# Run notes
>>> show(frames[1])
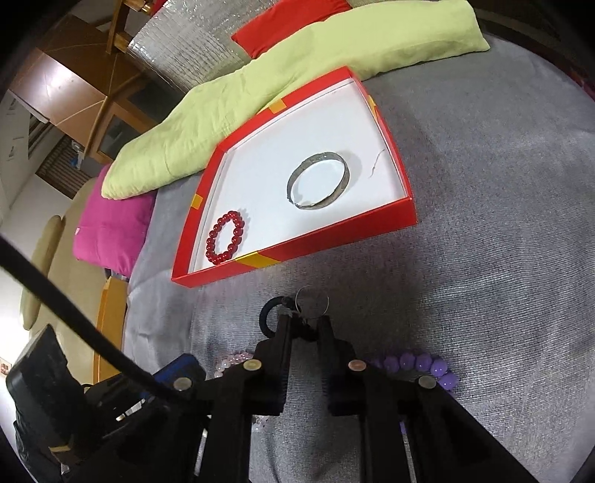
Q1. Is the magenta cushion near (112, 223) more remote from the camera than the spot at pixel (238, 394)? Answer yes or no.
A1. Yes.

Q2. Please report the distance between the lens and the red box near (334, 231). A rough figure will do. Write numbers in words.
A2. One hundred forty-six millimetres.

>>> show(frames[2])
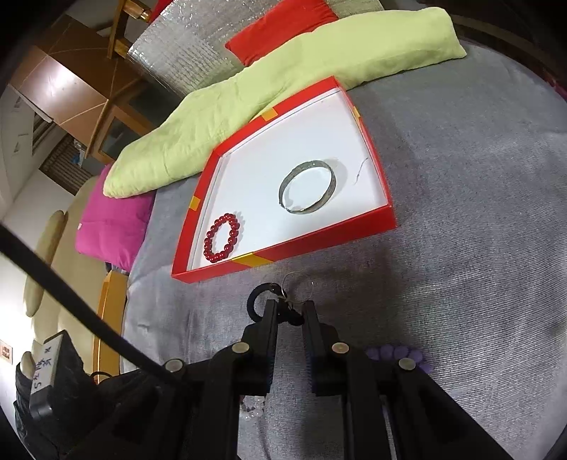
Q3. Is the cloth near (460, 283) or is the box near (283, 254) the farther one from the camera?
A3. The box.

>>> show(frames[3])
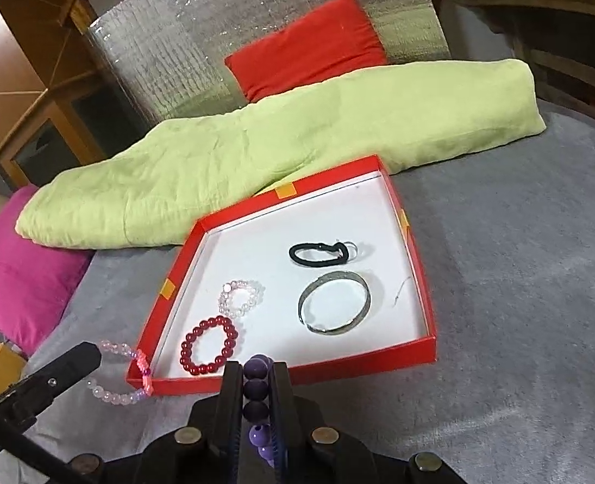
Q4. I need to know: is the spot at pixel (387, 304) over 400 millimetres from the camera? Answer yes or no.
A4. No.

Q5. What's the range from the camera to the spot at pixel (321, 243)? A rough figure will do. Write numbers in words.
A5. Three hundred forty-four millimetres.

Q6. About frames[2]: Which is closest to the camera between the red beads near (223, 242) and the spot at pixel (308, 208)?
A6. The spot at pixel (308, 208).

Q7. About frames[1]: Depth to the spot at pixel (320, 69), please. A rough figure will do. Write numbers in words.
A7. Two hundred forty-two millimetres.

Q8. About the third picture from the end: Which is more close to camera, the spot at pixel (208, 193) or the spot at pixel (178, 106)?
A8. The spot at pixel (208, 193).

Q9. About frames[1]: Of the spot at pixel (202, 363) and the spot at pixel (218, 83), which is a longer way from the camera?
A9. The spot at pixel (218, 83).

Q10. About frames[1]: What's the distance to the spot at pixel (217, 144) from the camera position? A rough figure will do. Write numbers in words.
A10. Three hundred fifty-one millimetres.

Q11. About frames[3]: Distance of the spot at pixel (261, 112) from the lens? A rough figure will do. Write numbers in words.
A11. Six hundred twenty-nine millimetres.

